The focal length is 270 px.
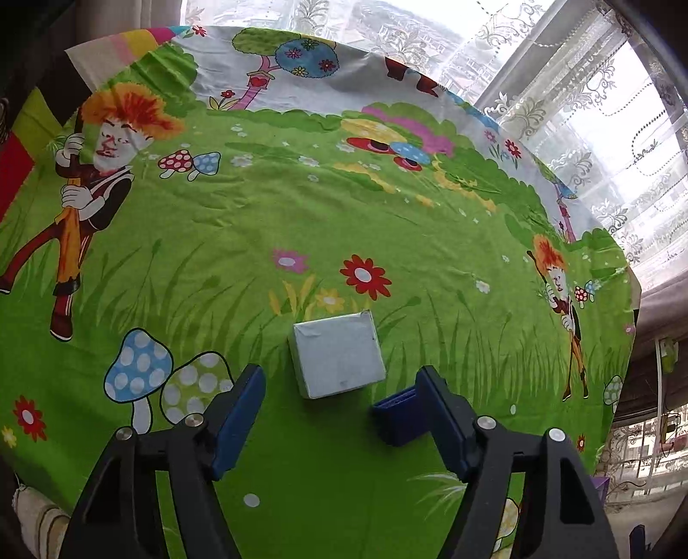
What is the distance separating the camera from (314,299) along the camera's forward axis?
18.0 cm

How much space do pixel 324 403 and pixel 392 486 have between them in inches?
3.12

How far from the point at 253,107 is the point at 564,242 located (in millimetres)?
555

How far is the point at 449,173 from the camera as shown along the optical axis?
0.987 ft

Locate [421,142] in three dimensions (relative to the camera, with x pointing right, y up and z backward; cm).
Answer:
(11.4, 21.4, -31.0)

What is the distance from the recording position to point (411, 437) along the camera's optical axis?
14.2cm

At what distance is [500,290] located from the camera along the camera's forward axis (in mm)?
246

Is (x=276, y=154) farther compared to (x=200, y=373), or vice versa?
(x=276, y=154)

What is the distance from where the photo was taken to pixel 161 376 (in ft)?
0.426

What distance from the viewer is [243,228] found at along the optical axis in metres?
0.184

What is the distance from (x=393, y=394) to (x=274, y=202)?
171 mm

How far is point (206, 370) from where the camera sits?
0.141 m

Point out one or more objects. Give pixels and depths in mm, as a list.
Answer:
- counter [430,241]: 237 mm
- white box [338,355]: 136 mm
- blue box [398,419]: 142 mm

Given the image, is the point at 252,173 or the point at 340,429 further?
the point at 252,173

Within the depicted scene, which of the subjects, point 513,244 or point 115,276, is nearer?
point 115,276

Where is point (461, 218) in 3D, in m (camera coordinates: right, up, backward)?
(0.138, 0.089, -0.268)

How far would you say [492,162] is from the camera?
1.133 ft

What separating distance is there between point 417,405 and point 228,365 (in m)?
0.117
